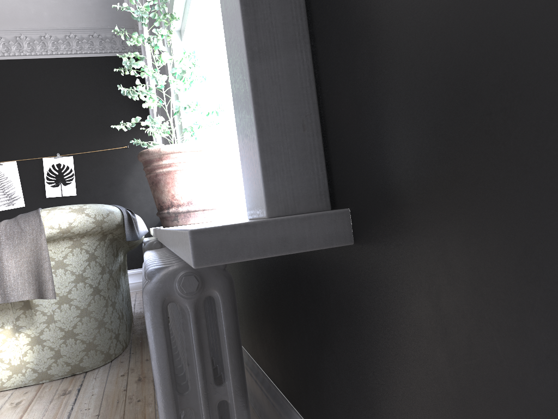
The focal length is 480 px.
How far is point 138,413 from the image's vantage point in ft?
7.98

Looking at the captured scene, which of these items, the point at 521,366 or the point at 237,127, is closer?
the point at 521,366

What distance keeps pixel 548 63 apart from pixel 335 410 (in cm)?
89

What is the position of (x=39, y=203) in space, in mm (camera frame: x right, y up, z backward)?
(-3420, 227, -6899)

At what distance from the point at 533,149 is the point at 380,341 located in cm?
47

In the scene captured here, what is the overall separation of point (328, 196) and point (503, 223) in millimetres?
469

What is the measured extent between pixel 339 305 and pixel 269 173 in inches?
12.3

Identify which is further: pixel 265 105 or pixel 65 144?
pixel 65 144

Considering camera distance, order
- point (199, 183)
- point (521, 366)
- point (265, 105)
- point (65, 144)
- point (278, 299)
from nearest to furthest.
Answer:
point (521, 366) → point (265, 105) → point (278, 299) → point (199, 183) → point (65, 144)

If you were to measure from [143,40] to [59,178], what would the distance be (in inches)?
211

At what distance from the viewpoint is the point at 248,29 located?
3.02 ft

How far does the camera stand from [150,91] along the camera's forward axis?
2.20 meters

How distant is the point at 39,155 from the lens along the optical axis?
6.91 metres

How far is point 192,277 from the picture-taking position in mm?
1272

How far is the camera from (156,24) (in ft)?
7.26

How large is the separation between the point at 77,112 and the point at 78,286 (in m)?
4.57

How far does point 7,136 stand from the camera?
22.3 ft

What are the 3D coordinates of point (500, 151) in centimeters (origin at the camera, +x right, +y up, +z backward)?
(23, 7, -51)

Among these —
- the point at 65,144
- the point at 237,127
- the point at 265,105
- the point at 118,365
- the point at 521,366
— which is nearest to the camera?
the point at 521,366

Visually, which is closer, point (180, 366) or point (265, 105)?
point (265, 105)

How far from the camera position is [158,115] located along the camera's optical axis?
4.33 m

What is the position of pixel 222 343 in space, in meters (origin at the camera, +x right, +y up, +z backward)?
(-0.16, -0.34, -1.33)

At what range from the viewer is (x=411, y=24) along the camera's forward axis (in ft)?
2.07
